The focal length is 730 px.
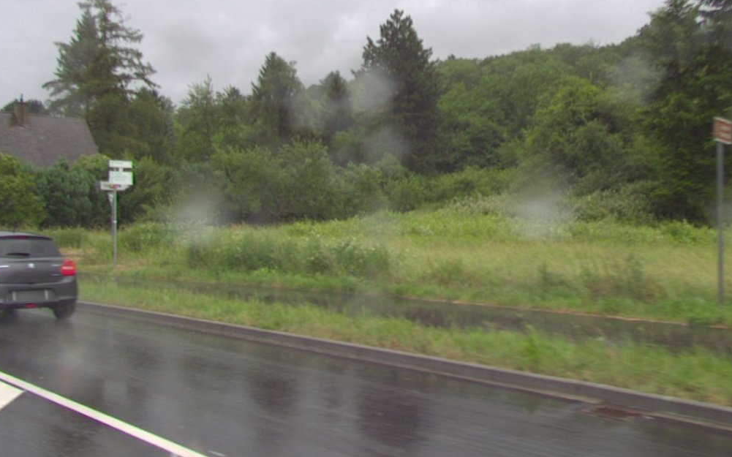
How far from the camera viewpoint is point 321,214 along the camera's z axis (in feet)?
158

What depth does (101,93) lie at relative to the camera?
63.1 m

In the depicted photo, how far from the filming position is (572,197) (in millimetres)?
46805

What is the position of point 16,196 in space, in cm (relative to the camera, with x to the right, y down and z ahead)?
(-1891, -172, 3979)

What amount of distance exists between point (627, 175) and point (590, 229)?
45.3 feet

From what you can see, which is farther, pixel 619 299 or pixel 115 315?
pixel 115 315

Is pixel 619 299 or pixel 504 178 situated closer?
pixel 619 299

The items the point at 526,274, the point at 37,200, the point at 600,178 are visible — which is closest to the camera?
the point at 526,274

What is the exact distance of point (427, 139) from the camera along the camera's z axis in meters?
78.0

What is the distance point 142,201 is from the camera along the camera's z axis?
45.3 metres

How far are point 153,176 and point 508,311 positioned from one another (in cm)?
3872

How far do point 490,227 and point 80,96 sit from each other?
1598 inches

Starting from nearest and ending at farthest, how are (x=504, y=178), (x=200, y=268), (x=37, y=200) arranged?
(x=200, y=268)
(x=37, y=200)
(x=504, y=178)

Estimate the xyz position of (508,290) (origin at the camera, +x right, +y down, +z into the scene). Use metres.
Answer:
(2.53, 1.07, 12.96)

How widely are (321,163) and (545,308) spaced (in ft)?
122

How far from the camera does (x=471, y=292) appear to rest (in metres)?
13.9

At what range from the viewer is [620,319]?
11096mm

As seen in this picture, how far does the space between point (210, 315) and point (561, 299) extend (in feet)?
19.4

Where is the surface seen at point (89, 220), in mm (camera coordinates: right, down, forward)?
(-16456, -494, 43697)

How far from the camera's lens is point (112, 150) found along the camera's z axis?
65.4m

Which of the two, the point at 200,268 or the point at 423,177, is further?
the point at 423,177

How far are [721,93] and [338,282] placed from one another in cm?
3276

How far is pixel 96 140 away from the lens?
6402 centimetres
